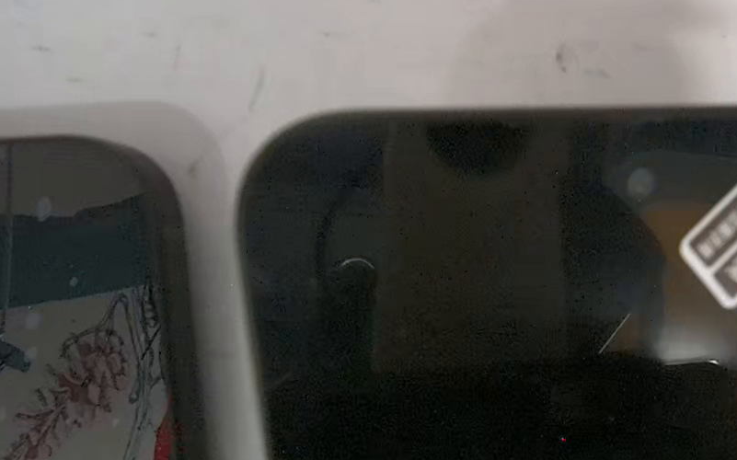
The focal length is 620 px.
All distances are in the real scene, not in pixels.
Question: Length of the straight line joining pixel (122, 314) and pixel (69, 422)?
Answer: 1.8 centimeters

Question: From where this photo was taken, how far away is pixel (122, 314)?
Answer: 11.2 centimeters

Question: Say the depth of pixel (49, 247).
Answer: 11.5 centimeters

